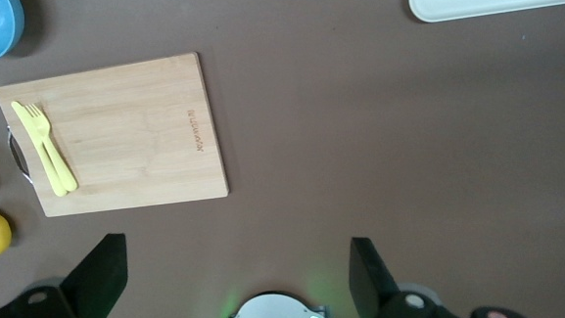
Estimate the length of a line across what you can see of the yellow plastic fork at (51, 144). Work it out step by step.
True span ≈ 15.5 cm
Endpoints: (32, 104), (74, 190)
Span in the image = sqrt((74 - 32)^2 + (190 - 104)^2) = 96 px
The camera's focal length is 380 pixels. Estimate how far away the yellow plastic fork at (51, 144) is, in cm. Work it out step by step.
Depth = focal length * true span / span in the image = 380 * 15.5 / 96 = 61.4 cm
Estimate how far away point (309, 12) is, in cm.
53.3
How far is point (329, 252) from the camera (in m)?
0.660
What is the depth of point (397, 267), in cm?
66.1
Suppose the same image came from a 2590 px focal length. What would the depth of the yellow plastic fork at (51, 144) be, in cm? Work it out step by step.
Depth = focal length * true span / span in the image = 2590 * 15.5 / 96 = 418.2 cm
